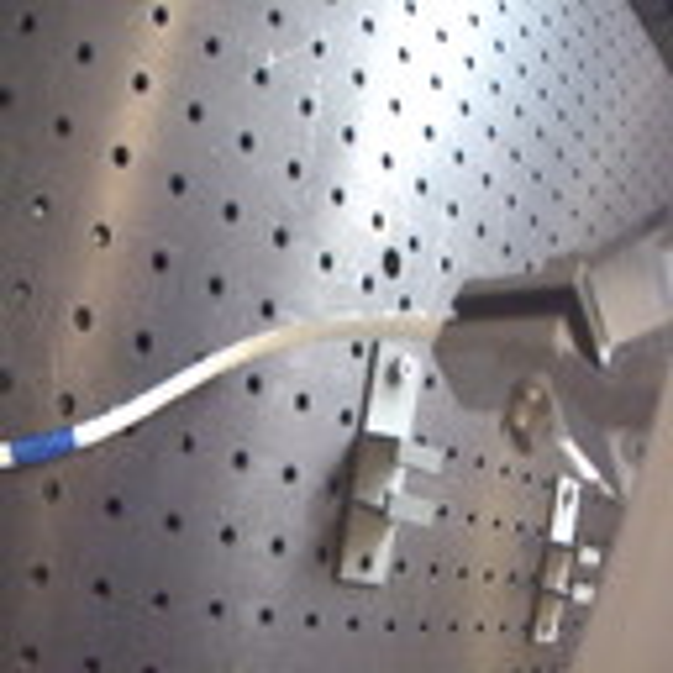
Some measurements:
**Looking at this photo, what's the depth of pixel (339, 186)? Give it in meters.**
Approximately 0.260 meters.

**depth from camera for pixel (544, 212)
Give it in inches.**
14.0 inches, roughly.

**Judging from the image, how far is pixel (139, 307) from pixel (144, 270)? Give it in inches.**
Close to 0.4 inches.

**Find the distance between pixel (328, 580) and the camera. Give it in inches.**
10.0 inches from the camera.

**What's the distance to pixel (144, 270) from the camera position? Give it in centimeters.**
Roughly 20.7 centimeters.

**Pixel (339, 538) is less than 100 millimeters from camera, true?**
no

